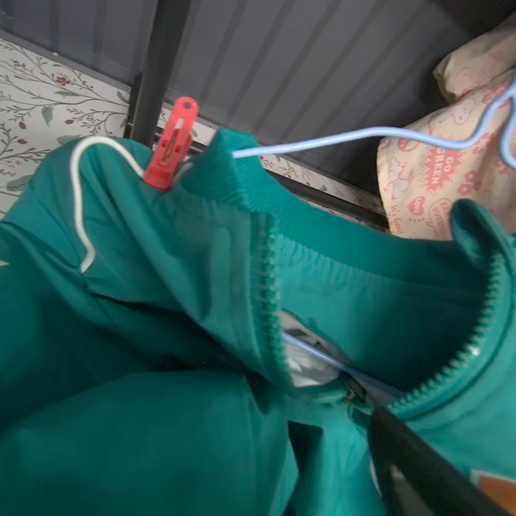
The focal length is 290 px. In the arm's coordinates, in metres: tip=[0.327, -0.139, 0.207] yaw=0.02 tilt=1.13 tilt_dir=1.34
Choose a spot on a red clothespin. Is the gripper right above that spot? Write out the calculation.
Red clothespin: pixel (174, 142)
Going straight down, the gripper lands at: (117, 448)
Error right in the picture ≈ -0.031 m (measured parallel to the ground, though from here the point appears right of the landing spot)
Error up in the picture ≈ 0.111 m
Picture right, in the arm's axes = (cos(yaw), sin(yaw)) = (cos(0.02), sin(0.02)) = (1.000, 0.020)
Picture up, in the arm's axes = (-sin(yaw), cos(yaw)) = (-0.020, 1.000)
Move = error right * picture right + error up * picture up = -0.031 * (1.000, 0.020) + 0.111 * (-0.020, 1.000) = (-0.033, 0.110) m
Goal = tip + move = (0.327, -0.139) + (-0.033, 0.110) = (0.294, -0.029) m
Distance to move = sqrt((-0.033)^2 + 0.110^2) = 0.115 m
Lined up (within 0.02 m)? 0.115 >= 0.02, so no
